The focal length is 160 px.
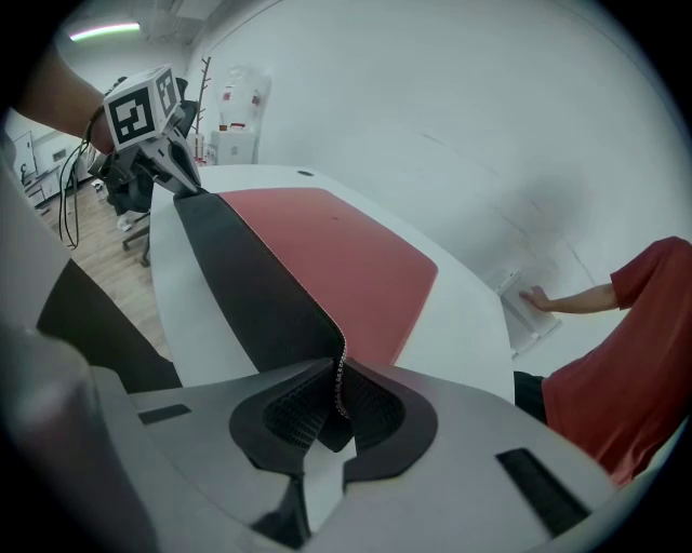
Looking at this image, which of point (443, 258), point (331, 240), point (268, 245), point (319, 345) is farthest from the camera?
point (443, 258)

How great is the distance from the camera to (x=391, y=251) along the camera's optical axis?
30.0 centimetres

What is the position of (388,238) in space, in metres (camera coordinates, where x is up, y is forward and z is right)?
(0.082, 0.341, 0.099)

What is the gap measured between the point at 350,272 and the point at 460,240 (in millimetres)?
565

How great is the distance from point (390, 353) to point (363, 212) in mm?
374

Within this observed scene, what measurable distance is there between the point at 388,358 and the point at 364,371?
0.072m

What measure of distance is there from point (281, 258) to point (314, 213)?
158 mm

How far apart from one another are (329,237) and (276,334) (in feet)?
0.590

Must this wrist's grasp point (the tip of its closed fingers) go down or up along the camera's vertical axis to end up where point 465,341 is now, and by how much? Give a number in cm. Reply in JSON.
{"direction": "down", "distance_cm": 4.5}

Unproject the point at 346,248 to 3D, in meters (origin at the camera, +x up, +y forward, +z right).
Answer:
(0.042, 0.252, 0.006)

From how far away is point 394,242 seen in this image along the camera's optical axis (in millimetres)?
335

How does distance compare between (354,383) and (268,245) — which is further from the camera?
(268,245)

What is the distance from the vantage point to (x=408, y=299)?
0.214 meters

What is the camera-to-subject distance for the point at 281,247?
203 mm

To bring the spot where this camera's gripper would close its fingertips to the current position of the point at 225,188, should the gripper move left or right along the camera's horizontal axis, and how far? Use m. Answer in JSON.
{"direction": "left", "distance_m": 0.257}

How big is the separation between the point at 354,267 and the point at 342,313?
0.081m

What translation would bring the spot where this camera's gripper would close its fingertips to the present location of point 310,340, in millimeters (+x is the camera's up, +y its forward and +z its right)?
(2, 16, -18)

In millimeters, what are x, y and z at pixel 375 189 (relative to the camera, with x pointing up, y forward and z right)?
(373, 647, 142)

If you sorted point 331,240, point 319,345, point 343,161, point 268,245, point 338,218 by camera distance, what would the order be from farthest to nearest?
point 343,161
point 338,218
point 331,240
point 268,245
point 319,345

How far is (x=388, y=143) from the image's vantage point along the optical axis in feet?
1.767

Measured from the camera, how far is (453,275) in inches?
13.43

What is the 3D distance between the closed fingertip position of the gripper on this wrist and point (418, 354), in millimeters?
112

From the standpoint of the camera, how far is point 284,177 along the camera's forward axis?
45.2cm

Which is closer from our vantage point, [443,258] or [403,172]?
[443,258]

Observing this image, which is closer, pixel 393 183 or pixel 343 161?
pixel 393 183

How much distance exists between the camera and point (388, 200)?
637mm

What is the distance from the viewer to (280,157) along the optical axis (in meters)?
0.849
